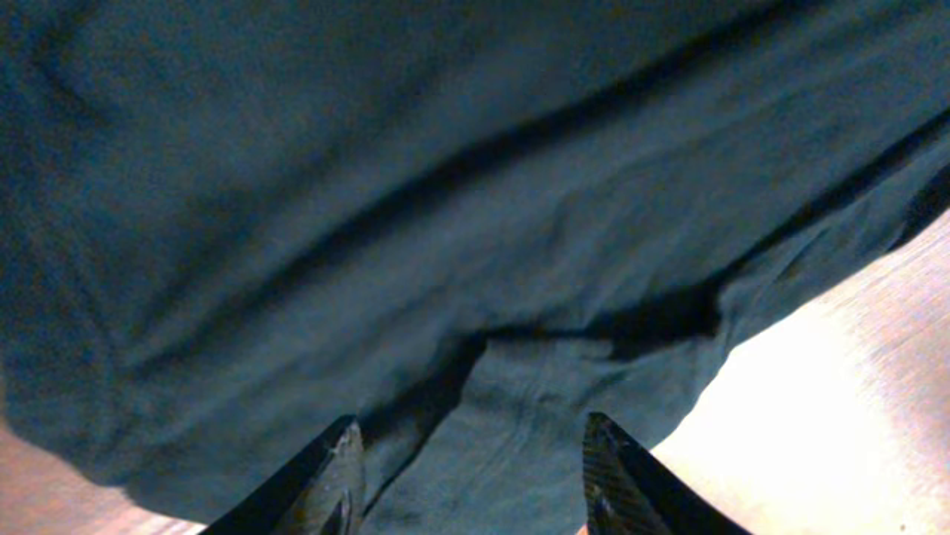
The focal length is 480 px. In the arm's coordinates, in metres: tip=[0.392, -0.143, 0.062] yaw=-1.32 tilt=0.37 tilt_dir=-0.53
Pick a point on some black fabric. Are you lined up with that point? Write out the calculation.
Black fabric: pixel (443, 217)
Spot straight below the gripper: (418, 329)
Error right in the picture ~ 0.007 m
Error up in the picture ~ 0.037 m
Picture right, in the arm's axes = (cos(yaw), sin(yaw)) = (cos(-1.32), sin(-1.32)) = (0.248, -0.969)
Picture up, in the arm's axes = (-sin(yaw), cos(yaw)) = (0.969, 0.248)
Move = error right * picture right + error up * picture up = 0.007 * (0.248, -0.969) + 0.037 * (0.969, 0.248) = (0.038, 0.002) m
New position = tip + move = (0.392, -0.143) + (0.038, 0.002) = (0.430, -0.141) m
Length of the move = sqrt(0.038**2 + 0.002**2) = 0.038 m
Lined up (within 0.02 m)? 0.038 >= 0.02, so no
